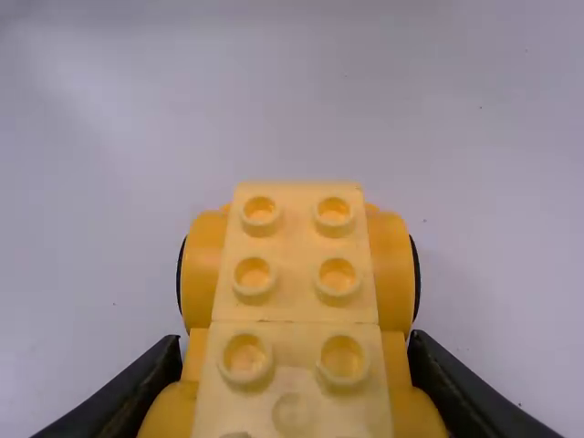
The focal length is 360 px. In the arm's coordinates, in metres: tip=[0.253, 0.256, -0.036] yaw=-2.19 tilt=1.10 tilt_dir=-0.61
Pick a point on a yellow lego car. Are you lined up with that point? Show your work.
Yellow lego car: at (294, 296)
Spot straight below the gripper: (295, 354)
Gap right in the image ~ 0.001 m
Gap up in the image ~ 0.000 m
Image right, in the arm's axes = (cos(yaw), sin(yaw)) = (cos(-2.19), sin(-2.19)) = (-0.580, -0.814)
Image up, in the arm's axes = (-sin(yaw), cos(yaw)) = (0.814, -0.580)
Move = gap right * image right + gap up * image up = 0.001 * (-0.580, -0.814) + 0.000 * (0.814, -0.580) = (-0.001, -0.001) m
Goal = tip + move = (0.253, 0.256) + (-0.001, -0.001) = (0.252, 0.255) m
Length of the move = sqrt((-0.001)**2 + (-0.001)**2) = 0.001 m
Lined up (within 0.02 m)? 0.001 < 0.02, so yes
